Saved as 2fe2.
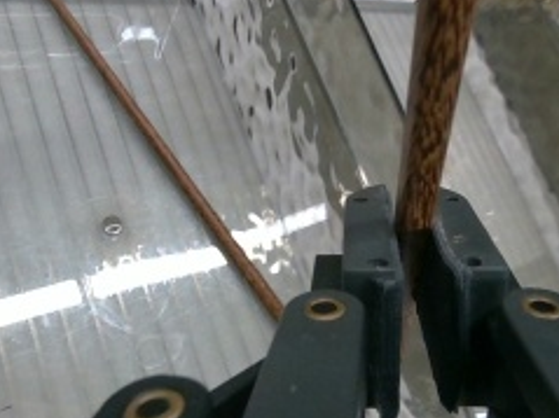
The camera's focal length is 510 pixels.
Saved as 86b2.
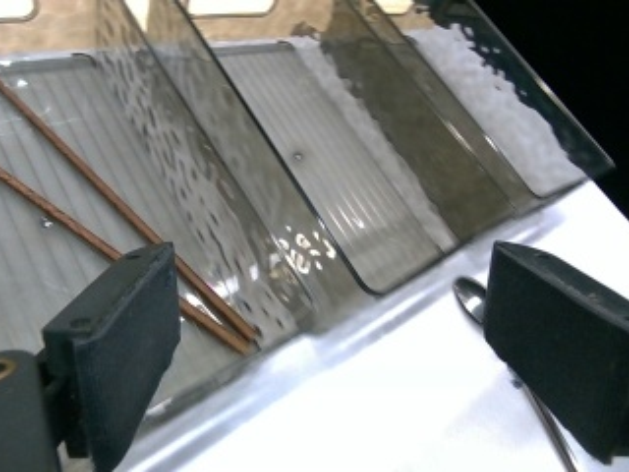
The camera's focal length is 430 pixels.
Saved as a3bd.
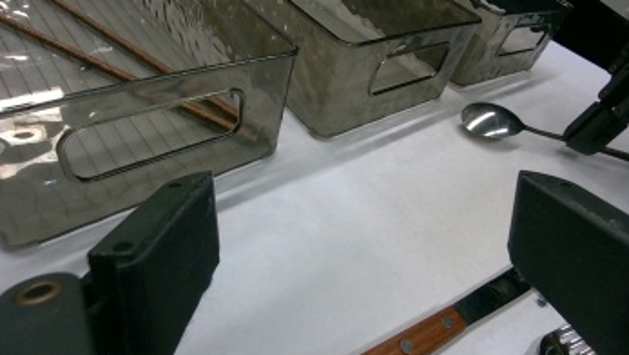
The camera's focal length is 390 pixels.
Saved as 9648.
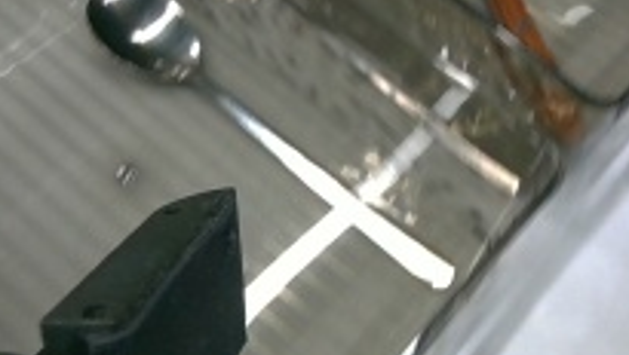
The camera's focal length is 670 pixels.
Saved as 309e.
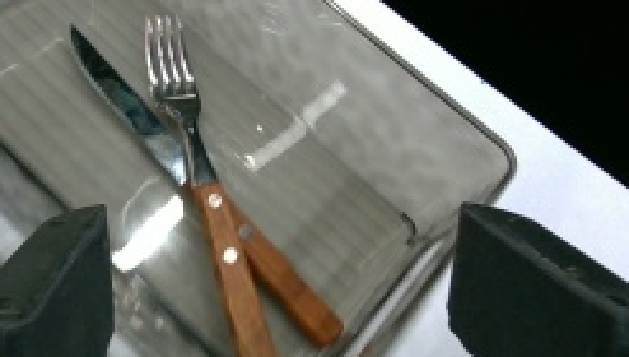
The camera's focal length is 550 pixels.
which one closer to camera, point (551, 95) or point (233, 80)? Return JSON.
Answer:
{"answer": "point (233, 80)"}
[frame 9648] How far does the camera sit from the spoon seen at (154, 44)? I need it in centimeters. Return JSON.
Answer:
{"answer_cm": 28.7}
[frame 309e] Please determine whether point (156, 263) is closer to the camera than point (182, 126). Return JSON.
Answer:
{"answer": true}
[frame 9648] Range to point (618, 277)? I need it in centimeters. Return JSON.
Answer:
{"answer_cm": 25.2}
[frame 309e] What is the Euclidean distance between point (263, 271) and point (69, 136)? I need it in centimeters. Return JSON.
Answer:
{"answer_cm": 11.6}
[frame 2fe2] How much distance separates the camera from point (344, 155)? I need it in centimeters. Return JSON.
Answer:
{"answer_cm": 19.5}
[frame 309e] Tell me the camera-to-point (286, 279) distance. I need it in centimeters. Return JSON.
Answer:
{"answer_cm": 25.5}
